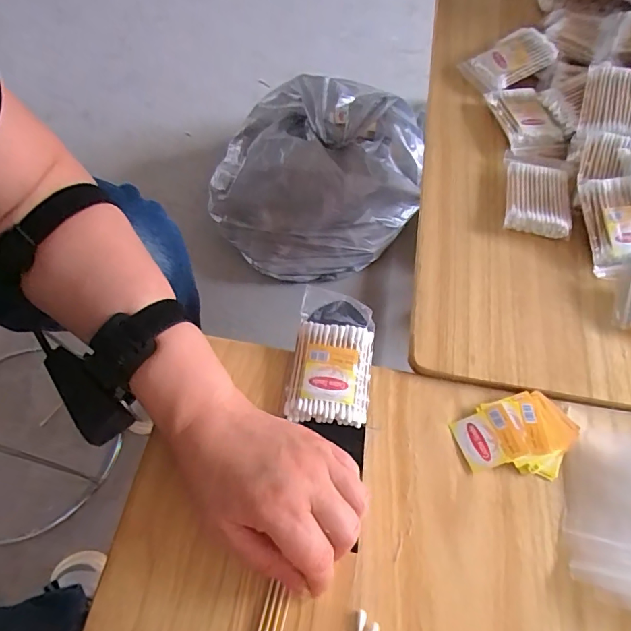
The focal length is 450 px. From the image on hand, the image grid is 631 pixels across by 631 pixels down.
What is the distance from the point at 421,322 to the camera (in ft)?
1.212

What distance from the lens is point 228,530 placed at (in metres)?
0.262

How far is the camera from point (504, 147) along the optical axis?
1.524 ft

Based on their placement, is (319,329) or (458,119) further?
(458,119)

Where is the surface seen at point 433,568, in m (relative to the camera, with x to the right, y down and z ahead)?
(0.077, 0.165, 0.293)

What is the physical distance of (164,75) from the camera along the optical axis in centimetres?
136.4

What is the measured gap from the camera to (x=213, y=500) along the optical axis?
26.4 cm

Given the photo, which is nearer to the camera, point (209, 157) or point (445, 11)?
point (445, 11)

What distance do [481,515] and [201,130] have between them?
119.1 cm

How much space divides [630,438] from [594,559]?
93mm

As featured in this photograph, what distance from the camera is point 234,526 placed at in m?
0.260

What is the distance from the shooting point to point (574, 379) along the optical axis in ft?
1.158

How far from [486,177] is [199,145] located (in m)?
0.973

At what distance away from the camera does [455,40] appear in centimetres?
69.5

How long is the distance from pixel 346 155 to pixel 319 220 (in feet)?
0.452

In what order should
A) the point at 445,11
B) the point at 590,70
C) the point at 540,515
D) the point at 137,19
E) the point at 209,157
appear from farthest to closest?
1. the point at 137,19
2. the point at 209,157
3. the point at 445,11
4. the point at 590,70
5. the point at 540,515

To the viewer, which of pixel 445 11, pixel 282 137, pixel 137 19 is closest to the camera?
pixel 445 11

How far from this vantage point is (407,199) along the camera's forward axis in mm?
959

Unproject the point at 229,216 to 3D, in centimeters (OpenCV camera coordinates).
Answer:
(-18.1, -21.0, 94.9)

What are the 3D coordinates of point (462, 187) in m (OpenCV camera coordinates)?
(0.144, -0.125, 0.439)

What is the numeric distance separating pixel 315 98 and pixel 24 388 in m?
0.828

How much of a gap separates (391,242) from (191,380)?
0.787 metres

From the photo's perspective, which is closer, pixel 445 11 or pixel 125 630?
pixel 125 630
